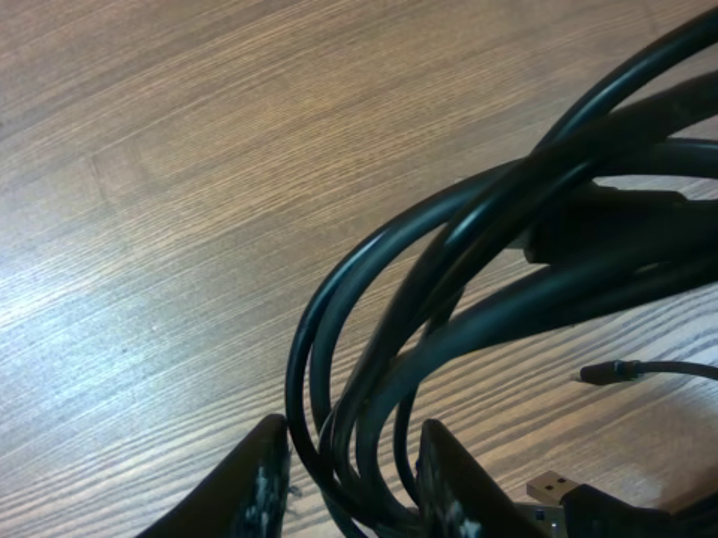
What is the depth value of the point at (255, 302)? Round it. Tell me briefly.
Answer: The estimated depth of the point at (255, 302) from the camera is 0.39m.
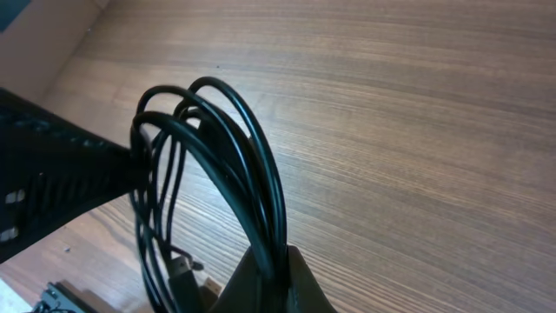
What is the depth value of the point at (392, 160)? Round it. Tell me briefly.
Answer: The estimated depth of the point at (392, 160) from the camera is 0.41m.
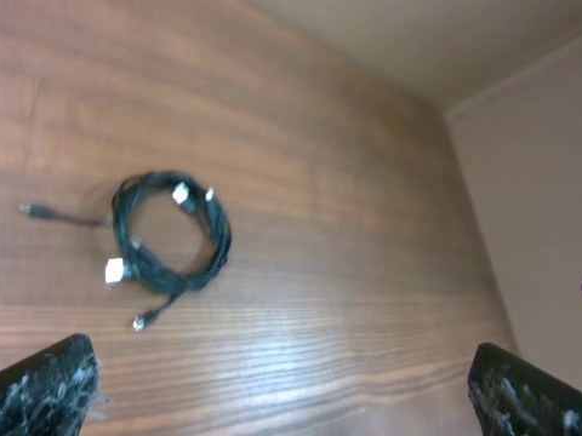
What is the depth value of the point at (153, 270)? Round it. Tell me briefly.
Answer: The estimated depth of the point at (153, 270) from the camera is 0.39m.
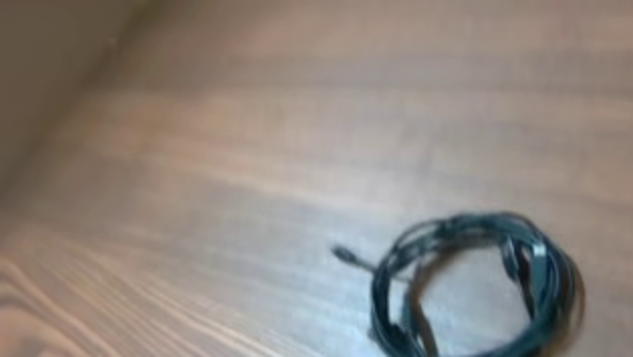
What is the depth value of the point at (202, 305)? Round it. Tell me briefly.
Answer: The estimated depth of the point at (202, 305) from the camera is 0.60m.
